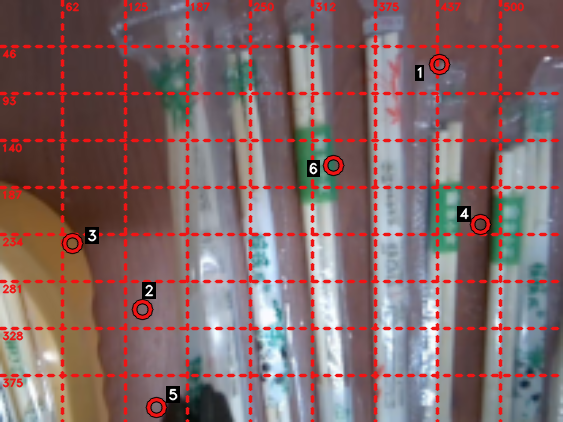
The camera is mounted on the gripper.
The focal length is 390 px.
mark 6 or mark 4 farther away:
Mark 4.
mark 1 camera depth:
156 mm.
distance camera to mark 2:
147 mm.
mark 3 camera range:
130 mm.
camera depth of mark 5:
158 mm.
